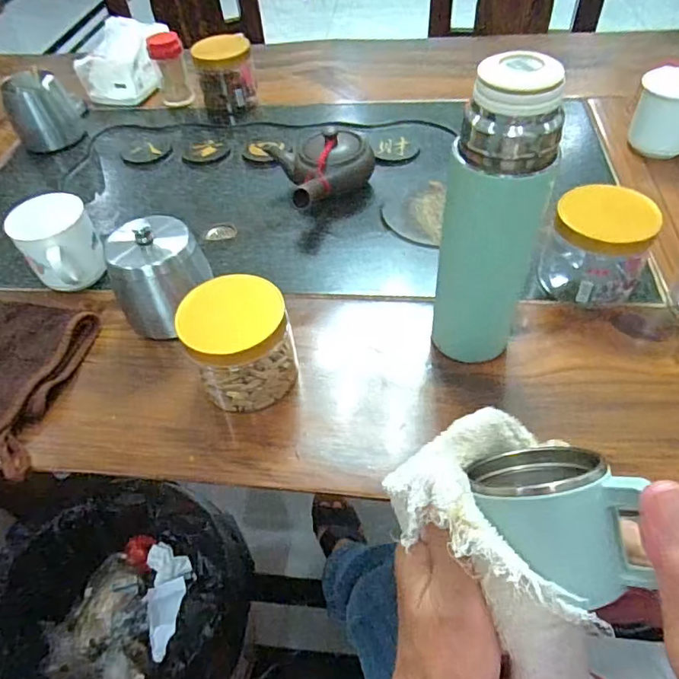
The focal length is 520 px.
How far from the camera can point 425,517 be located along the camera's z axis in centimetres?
24.7

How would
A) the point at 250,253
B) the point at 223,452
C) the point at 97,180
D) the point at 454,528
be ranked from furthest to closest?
the point at 97,180 → the point at 250,253 → the point at 223,452 → the point at 454,528

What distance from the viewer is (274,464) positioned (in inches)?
15.70

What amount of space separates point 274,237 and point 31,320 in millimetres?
257

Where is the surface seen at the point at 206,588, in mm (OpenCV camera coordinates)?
(-169, 317, 666)

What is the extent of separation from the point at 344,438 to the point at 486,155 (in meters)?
0.23

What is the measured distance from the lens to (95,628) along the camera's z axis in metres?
0.75

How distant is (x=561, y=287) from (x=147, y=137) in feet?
1.96

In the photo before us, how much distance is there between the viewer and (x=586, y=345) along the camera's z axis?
1.486 feet

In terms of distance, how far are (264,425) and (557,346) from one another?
259 millimetres

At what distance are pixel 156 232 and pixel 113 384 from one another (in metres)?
0.14

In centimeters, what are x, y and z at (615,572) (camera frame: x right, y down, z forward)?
(12.1, 10.2, 22.9)

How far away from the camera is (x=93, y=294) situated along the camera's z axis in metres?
0.56

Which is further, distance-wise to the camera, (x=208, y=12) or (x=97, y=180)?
(x=208, y=12)

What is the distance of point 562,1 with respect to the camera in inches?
49.38

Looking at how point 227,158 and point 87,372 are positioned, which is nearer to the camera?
point 87,372

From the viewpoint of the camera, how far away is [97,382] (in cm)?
46.7

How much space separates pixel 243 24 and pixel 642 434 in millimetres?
1613

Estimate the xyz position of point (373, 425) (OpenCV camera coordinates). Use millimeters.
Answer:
(27, 68, 416)

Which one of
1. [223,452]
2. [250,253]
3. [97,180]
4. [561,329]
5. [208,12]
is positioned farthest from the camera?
[208,12]

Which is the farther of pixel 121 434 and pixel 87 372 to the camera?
pixel 87 372

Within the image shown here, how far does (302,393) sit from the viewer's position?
1.445ft

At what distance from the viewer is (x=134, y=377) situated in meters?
0.47
